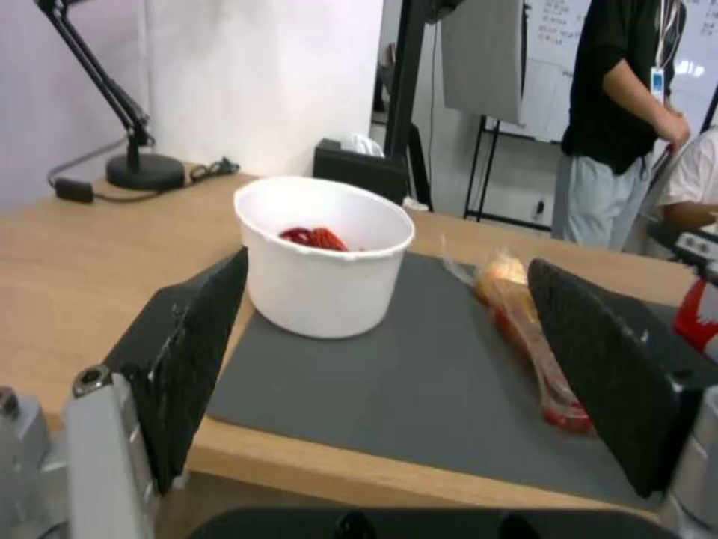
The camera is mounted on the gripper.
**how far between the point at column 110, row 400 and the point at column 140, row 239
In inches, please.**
22.2

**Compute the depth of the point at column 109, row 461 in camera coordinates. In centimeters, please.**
6.1

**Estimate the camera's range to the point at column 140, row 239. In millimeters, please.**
552

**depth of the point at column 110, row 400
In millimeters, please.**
70

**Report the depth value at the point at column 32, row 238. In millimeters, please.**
506

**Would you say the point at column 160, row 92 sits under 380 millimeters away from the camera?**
Nope.

